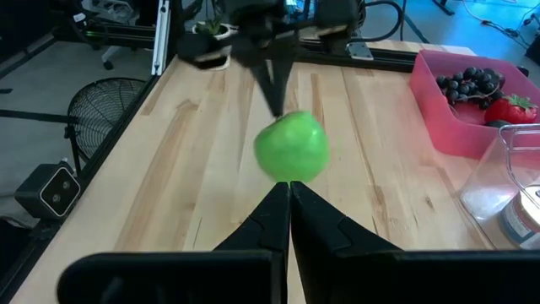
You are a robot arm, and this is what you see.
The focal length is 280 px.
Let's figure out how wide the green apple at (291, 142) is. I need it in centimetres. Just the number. 7.6
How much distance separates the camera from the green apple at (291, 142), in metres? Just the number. 0.277
